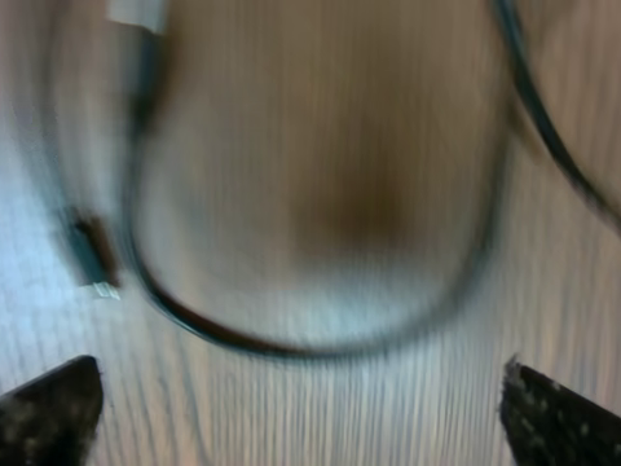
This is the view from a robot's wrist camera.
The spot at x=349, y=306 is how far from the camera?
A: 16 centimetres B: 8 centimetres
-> A
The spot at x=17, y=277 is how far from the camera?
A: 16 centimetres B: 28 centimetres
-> A
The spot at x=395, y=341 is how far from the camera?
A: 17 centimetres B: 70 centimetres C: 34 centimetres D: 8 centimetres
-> A
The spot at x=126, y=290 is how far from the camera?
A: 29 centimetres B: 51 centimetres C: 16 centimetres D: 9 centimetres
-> C
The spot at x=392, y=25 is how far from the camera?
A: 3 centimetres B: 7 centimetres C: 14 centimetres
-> C
